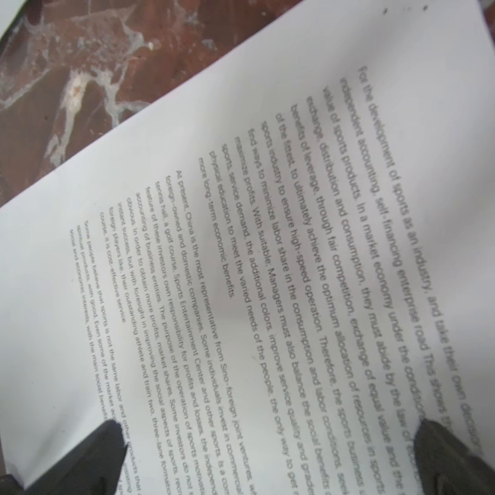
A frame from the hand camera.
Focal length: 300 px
With a tolerance of 2 inches, is the gripper pointed at the sheet at pixel (284, 275)? yep
How far does the hand have to reach forward to get level with the sheet at pixel (284, 275)? 1.6 inches
